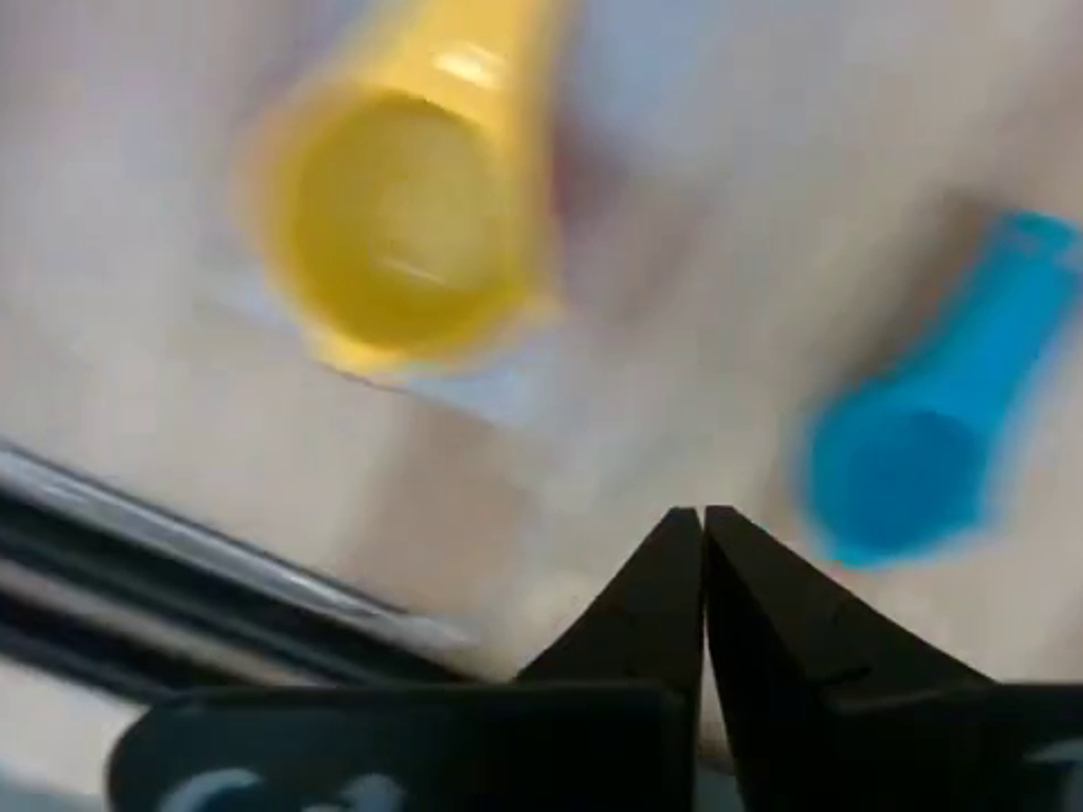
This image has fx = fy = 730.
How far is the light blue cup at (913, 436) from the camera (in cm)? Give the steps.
Real size ~ 13.8 cm
Edges: (856, 564), (1015, 212)
Apparent size = sqrt((1015 - 856)**2 + (564 - 212)**2) = 386 px
Distance = focal length * real size / apparent size = 730 * 13.8 / 386 = 26.1 cm
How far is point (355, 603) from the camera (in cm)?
33.0
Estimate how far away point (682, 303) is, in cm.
26.9
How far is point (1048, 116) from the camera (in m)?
0.241
